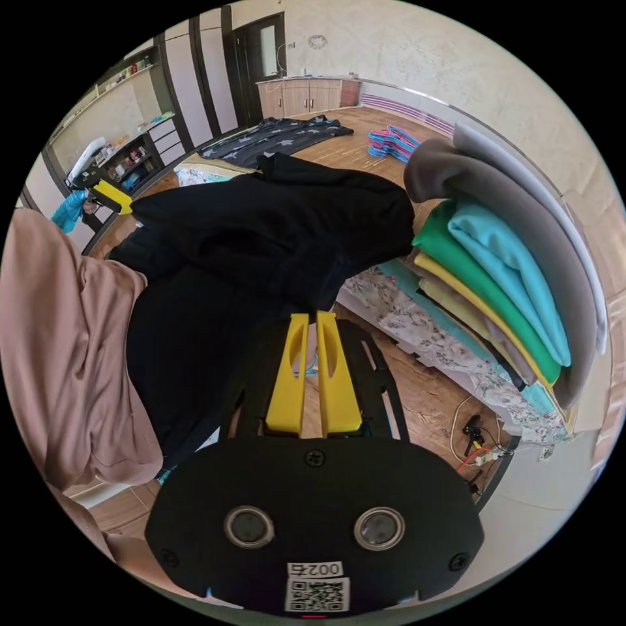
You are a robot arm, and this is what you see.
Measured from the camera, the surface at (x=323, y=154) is 21.3in away.
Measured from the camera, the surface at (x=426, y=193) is 6.6in away.
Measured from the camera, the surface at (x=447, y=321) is 15.8in away.
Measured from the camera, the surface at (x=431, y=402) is 32.4in away.
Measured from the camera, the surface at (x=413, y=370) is 35.0in away.
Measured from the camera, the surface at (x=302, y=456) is 1.8in away.
